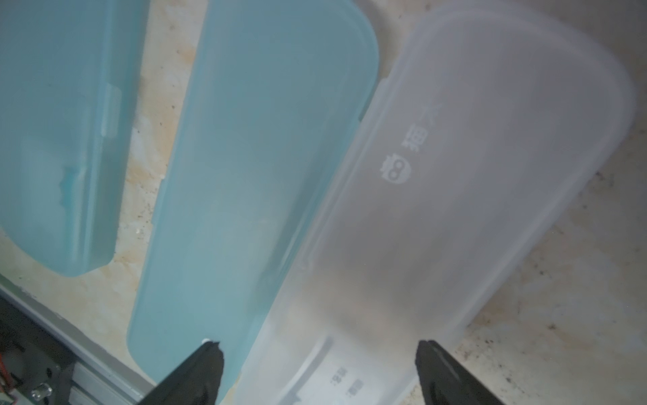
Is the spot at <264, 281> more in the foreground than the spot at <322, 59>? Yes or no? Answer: No.
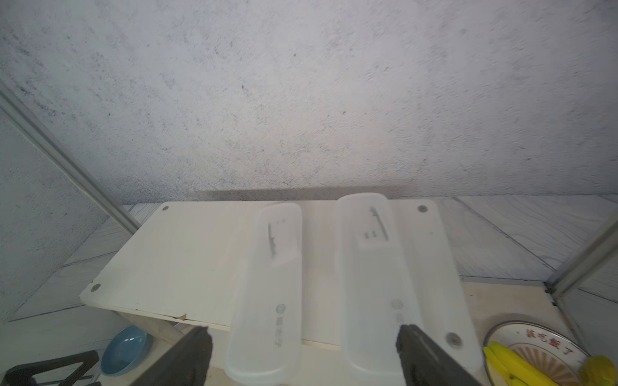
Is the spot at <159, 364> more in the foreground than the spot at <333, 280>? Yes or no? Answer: Yes.
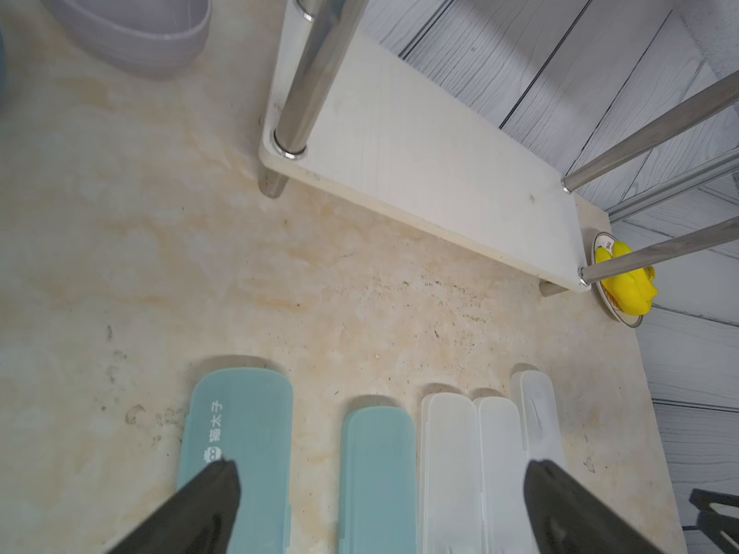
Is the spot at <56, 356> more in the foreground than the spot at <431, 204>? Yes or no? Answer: Yes.
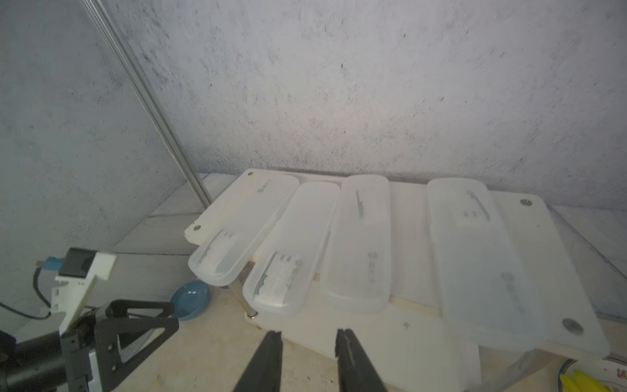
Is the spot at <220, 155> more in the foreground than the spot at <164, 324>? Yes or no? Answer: No.
